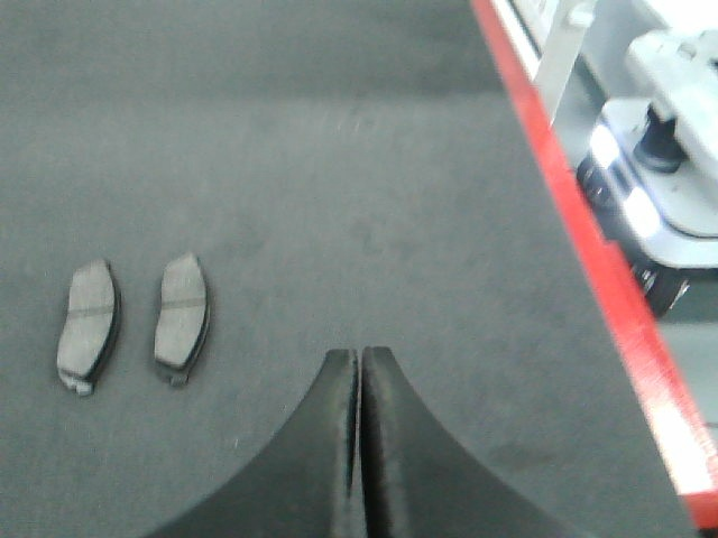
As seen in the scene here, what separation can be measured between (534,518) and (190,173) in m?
0.525

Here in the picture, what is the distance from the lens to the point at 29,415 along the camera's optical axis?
37.6 cm

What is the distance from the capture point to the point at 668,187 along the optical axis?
4.243ft

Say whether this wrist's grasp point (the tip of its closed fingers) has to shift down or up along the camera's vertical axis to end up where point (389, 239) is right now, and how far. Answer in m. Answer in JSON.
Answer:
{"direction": "up", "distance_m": 0.040}

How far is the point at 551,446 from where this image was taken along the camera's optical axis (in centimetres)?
37.6

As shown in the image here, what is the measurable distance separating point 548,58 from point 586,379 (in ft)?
1.322

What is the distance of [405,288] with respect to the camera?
461mm

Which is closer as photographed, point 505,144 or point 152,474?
point 152,474

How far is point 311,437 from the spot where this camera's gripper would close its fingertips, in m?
0.038

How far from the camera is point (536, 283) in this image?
470 millimetres

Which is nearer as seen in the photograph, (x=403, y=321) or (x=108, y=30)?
(x=403, y=321)

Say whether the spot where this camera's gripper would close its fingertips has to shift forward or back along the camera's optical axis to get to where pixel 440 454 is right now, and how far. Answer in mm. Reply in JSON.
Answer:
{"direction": "back", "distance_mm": 42}

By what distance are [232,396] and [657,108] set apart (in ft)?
3.740

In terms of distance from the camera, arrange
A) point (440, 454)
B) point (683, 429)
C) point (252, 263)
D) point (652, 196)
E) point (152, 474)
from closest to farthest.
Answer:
point (440, 454), point (152, 474), point (683, 429), point (252, 263), point (652, 196)

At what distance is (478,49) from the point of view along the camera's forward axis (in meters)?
0.720

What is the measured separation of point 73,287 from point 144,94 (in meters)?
0.277

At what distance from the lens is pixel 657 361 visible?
0.422 m

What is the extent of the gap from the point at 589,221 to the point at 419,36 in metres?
0.364

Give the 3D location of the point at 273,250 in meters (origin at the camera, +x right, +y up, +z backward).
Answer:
(-0.073, 0.000, -0.481)

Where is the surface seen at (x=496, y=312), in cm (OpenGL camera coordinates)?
(11.1, -5.0, -44.9)

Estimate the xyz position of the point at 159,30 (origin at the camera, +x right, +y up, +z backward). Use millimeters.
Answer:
(-254, 283, -721)

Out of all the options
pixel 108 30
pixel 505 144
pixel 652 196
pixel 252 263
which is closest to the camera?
pixel 252 263

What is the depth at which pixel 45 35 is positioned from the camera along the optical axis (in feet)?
2.297

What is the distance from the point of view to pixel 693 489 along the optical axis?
1.181 feet

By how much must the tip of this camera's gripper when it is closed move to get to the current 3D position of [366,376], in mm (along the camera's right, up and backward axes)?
(2, 6, 13)

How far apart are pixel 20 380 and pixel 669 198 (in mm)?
1308

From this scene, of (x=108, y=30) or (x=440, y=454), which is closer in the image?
(x=440, y=454)
